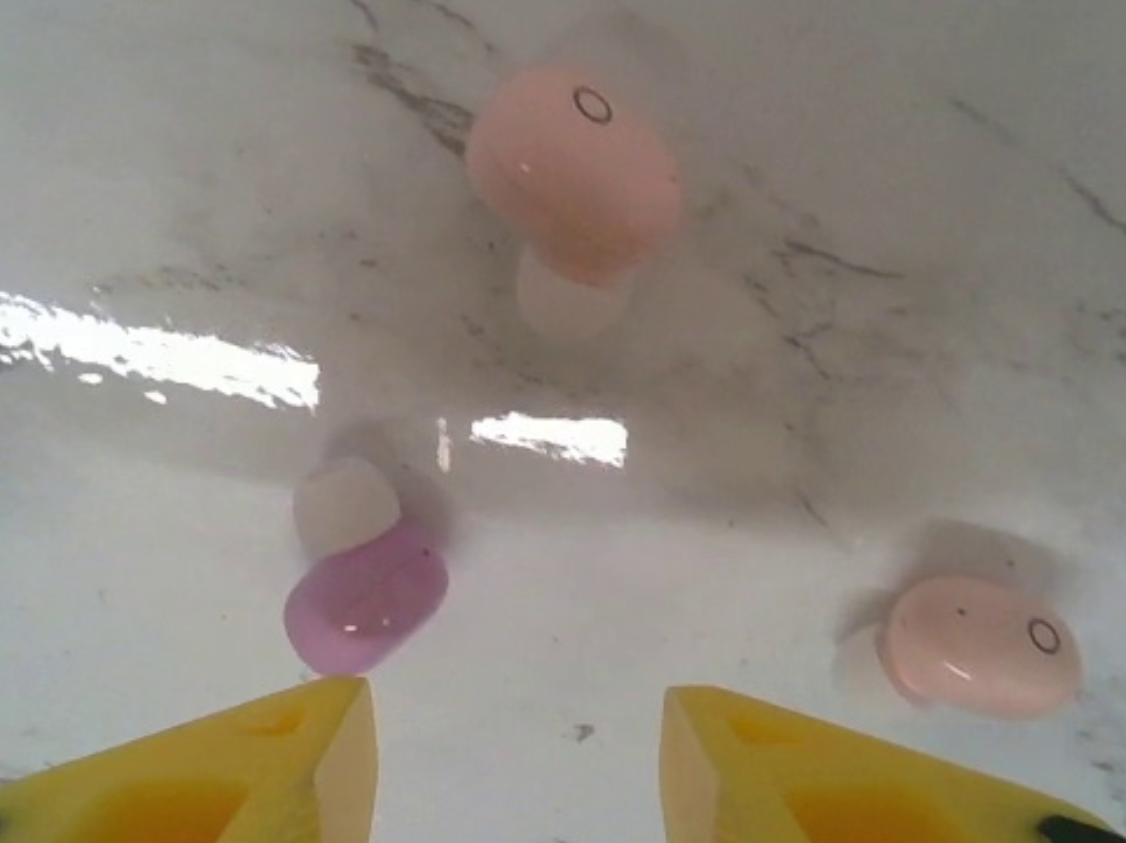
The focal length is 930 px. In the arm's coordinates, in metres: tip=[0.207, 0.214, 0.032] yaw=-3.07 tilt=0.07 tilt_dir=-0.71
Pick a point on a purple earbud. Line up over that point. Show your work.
Purple earbud: at (365, 594)
Going straight down, the gripper lands at: (529, 568)
Gap right in the image ≈ -0.020 m
Gap up in the image ≈ 0.000 m
Image right, in the arm's axes = (cos(yaw), sin(yaw)) = (cos(-3.07), sin(-3.07)) = (-0.997, -0.072)
Image up, in the arm's axes = (-sin(yaw), cos(yaw)) = (0.072, -0.997)
Move = gap right · image right + gap up · image up = -0.020 · (-0.997, -0.072) + 0.000 · (0.072, -0.997) = (0.020, 0.001) m
Target = tip + move = (0.207, 0.214) + (0.020, 0.001) = (0.227, 0.215) m
Length of the move = √(0.020² + 0.001²) = 0.02002 m
Lined up already (within 0.02 m)? 0.02002 ≥ 0.02, so no
